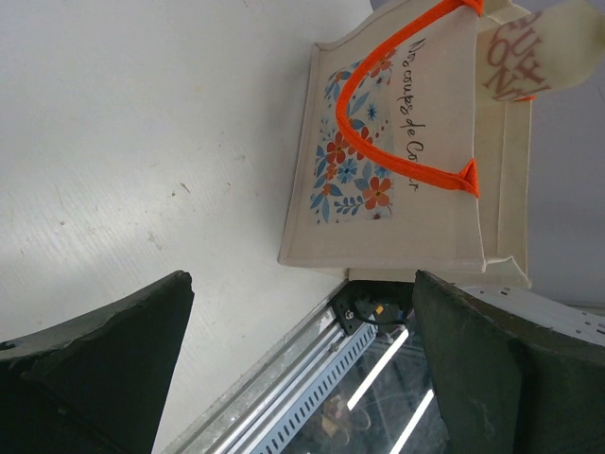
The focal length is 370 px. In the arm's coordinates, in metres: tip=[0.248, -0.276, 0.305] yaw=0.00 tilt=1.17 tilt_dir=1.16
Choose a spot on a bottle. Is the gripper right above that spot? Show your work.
Bottle: pixel (549, 49)
Going straight down, the gripper lands at: (108, 275)
Offset right in the image ≈ 0.283 m
Offset up in the image ≈ 0.211 m
Image right, in the arm's axes = (cos(yaw), sin(yaw)) = (cos(0.00), sin(0.00)) = (1.000, 0.000)
Image up, in the arm's axes = (-sin(yaw), cos(yaw)) = (0.000, 1.000)
Move = offset right × image right + offset up × image up = 0.283 × (1.000, 0.000) + 0.211 × (0.000, 1.000) = (0.283, 0.211) m
Goal = tip + move = (0.248, -0.276) + (0.283, 0.211) = (0.531, -0.065) m
Length of the move = √(0.283² + 0.211²) = 0.353 m
Lined up (within 0.02 m)? 0.353 ≥ 0.02, so no
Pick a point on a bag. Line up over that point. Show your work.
Bag: pixel (376, 215)
Going straight down, the gripper lands at: (108, 275)
Offset right in the image ≈ 0.238 m
Offset up in the image ≈ 0.070 m
Image right, in the arm's axes = (cos(yaw), sin(yaw)) = (cos(0.00), sin(0.00)) = (1.000, 0.000)
Image up, in the arm's axes = (-sin(yaw), cos(yaw)) = (0.000, 1.000)
Move = offset right × image right + offset up × image up = 0.238 × (1.000, 0.000) + 0.070 × (0.000, 1.000) = (0.238, 0.070) m
Goal = tip + move = (0.248, -0.276) + (0.238, 0.070) = (0.486, -0.206) m
Length of the move = √(0.238² + 0.070²) = 0.248 m
Lined up before moving (within 0.02 m)? 0.248 ≥ 0.02, so no
